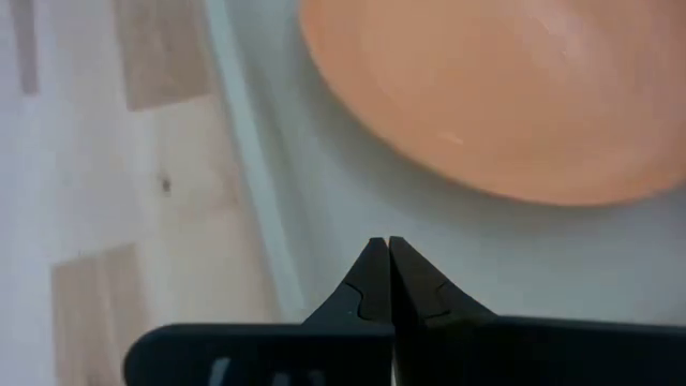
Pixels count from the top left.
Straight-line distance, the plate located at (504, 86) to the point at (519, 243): 4in.
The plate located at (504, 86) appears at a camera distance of 8in.
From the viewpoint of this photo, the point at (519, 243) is 7in away.
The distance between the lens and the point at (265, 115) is 7in.
